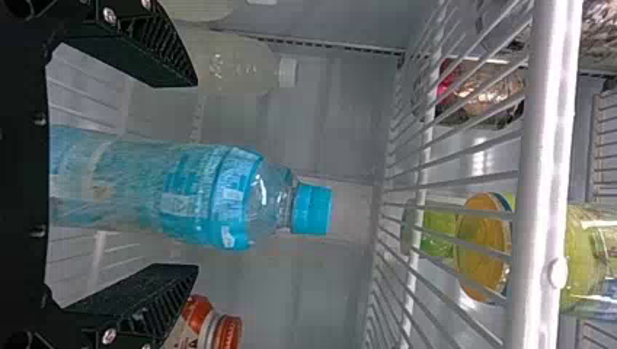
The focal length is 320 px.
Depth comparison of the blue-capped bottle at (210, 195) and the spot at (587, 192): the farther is the spot at (587, 192).
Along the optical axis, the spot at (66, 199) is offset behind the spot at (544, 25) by 6.3 cm.
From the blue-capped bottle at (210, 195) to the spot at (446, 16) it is 25.2 cm.
